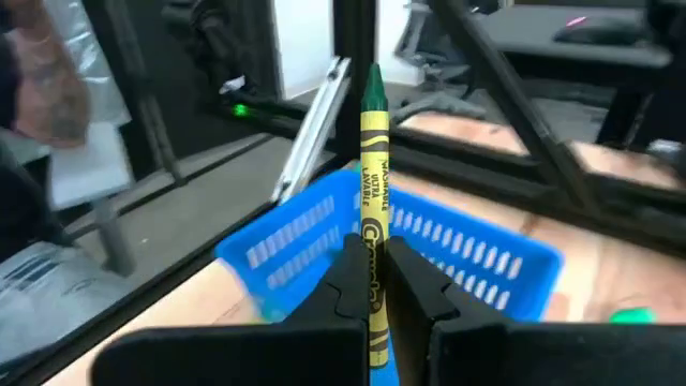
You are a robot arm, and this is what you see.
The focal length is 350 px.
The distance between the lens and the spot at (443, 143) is 38 cm.
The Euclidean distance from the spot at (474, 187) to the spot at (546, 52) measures 43 cm.
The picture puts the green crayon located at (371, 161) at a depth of 10 cm.
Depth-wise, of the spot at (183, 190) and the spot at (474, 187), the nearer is the spot at (474, 187).
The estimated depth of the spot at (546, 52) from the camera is 60 cm.
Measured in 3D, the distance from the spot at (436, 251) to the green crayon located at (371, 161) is 14 cm.
